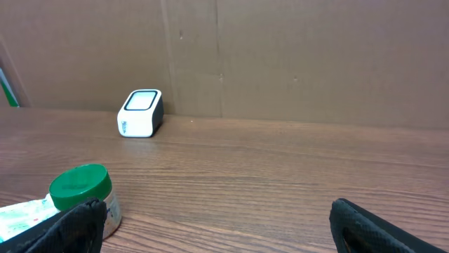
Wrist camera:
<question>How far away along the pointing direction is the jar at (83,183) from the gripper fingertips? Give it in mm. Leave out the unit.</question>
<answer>151</answer>
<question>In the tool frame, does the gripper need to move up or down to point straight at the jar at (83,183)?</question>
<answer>down</answer>
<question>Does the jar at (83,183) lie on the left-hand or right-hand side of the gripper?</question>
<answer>left</answer>
